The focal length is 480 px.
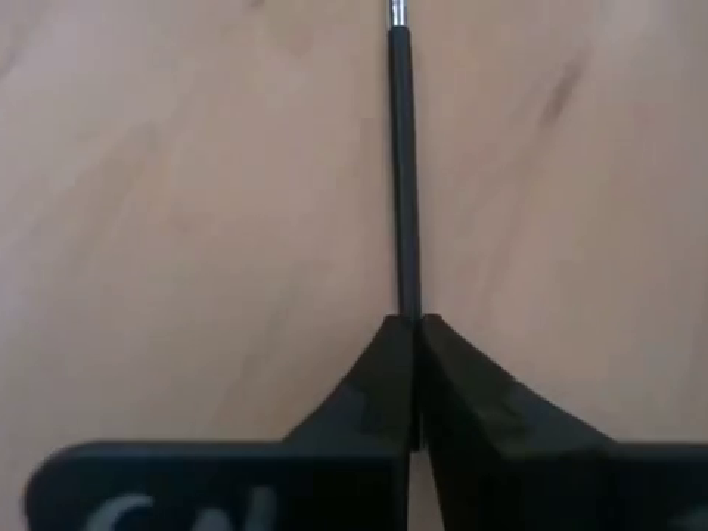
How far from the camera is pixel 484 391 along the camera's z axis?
7.1cm

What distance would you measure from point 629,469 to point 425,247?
0.257 feet

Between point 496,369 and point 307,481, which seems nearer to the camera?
point 307,481

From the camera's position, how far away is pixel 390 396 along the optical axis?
0.230 ft

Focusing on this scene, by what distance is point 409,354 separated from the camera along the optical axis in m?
0.09

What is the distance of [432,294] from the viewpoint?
10.9 centimetres

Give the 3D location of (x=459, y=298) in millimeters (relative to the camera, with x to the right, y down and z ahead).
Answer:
(24, 7, 109)

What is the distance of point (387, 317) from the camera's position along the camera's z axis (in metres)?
0.10

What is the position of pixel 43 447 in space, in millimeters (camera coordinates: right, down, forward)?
(-61, 36, 95)

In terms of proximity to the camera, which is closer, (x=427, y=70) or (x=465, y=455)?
(x=465, y=455)

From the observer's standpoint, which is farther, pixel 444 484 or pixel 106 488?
pixel 444 484

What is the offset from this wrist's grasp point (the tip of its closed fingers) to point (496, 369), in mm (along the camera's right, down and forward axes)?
(11, -1, -32)

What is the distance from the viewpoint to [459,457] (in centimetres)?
7.0

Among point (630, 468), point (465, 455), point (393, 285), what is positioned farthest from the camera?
point (393, 285)

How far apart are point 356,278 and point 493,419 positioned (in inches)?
2.00

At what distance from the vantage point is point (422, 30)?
11.9 centimetres

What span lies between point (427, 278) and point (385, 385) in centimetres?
4.1

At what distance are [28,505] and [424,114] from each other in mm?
105

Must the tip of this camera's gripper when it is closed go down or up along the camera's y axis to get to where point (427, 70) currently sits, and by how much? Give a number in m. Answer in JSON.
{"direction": "up", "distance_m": 0.066}

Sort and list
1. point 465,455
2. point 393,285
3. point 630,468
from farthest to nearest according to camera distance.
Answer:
point 393,285, point 465,455, point 630,468

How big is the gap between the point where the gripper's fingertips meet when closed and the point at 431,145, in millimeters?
48

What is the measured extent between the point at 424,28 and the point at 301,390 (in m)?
0.09

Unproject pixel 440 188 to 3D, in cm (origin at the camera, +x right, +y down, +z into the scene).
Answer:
(2.0, -1.8, 11.3)

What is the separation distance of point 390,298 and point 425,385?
2.5 centimetres

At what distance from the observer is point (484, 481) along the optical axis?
6.0 cm

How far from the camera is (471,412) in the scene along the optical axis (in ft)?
0.21
